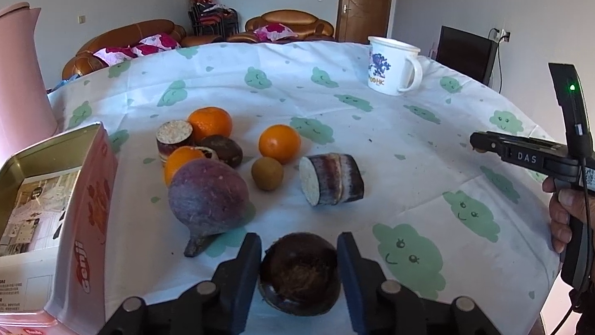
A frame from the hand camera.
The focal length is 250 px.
Operator: If the open pink tin box located at x=86, y=224 were knocked straight sideways toward the farther of the photo's left and right edges, which edge would it head for, right or left? Return JSON.
Robot: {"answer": "right"}
Operator: To make the purple bulb-shaped fruit located at x=208, y=197's bounding box enclose the dark brown round fruit located at x=299, y=277 as well, do you extend it on the right or left side? Return JSON.
Robot: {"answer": "right"}
Operator: If I crop a thin strip at a time from the right side, which of the dark brown round fruit located at x=299, y=277 or the purple bulb-shaped fruit located at x=208, y=197 stays in the picture longer? Return JSON.
Robot: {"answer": "the purple bulb-shaped fruit"}
Operator: With fake shallow focus locked on the nearest part of the scene, which of the dark brown round fruit located at x=299, y=277 or the small brown fruit located at x=267, y=173 would look softer? Return JSON.
Robot: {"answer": "the small brown fruit"}
